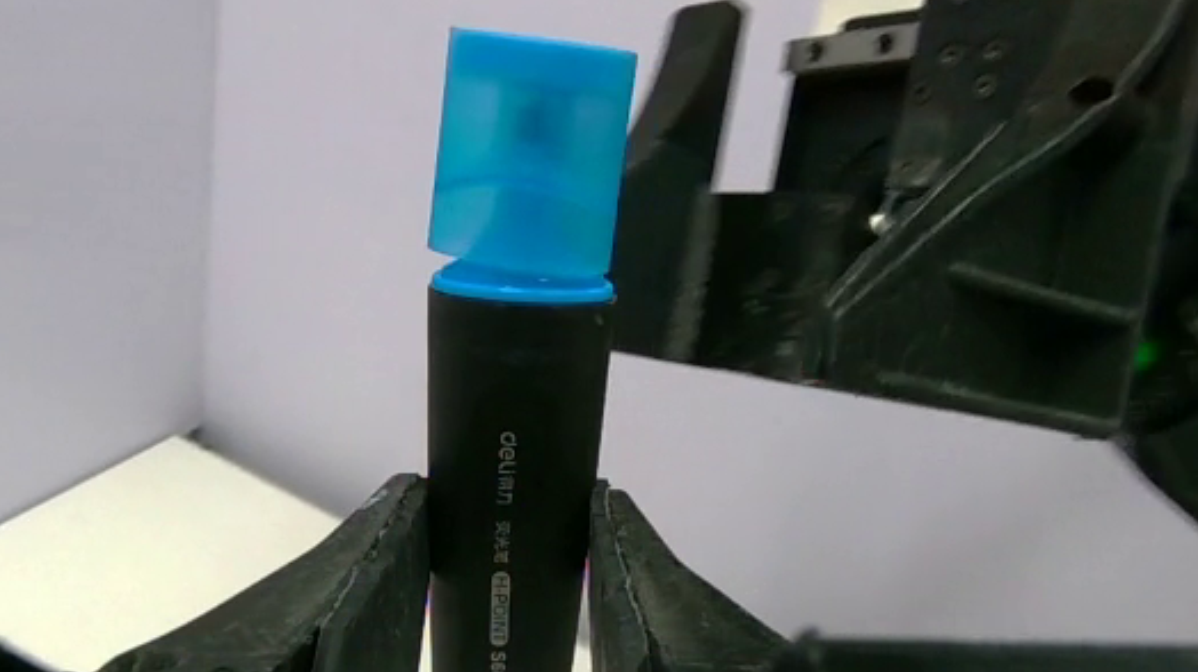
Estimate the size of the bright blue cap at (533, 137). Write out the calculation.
Real size ≈ 3.5 cm
Endpoints: (516, 298), (544, 39)
Size in the image = √((544 - 516)² + (298 - 39)²) = 261 px
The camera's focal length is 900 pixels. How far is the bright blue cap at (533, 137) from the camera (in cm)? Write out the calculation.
Distance = focal length · real size / size in the image = 900 · 3.5 / 261 = 12.1 cm
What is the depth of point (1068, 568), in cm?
65.0
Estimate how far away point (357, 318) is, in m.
0.845
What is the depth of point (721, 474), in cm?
74.3
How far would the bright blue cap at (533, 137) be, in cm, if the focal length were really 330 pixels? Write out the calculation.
Distance = focal length · real size / size in the image = 330 · 3.5 / 261 = 4.4 cm
